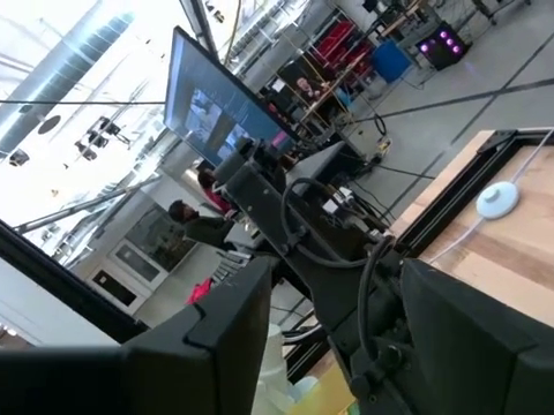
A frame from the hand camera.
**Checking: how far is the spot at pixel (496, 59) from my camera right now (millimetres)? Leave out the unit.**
3462

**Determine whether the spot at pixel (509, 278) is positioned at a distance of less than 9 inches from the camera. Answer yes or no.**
no

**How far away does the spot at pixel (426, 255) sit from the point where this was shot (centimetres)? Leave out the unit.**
65.8

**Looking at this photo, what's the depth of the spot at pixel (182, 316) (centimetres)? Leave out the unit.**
7.1

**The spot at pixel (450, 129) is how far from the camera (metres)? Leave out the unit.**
3.190

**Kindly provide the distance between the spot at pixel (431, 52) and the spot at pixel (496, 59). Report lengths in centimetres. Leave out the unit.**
118.1

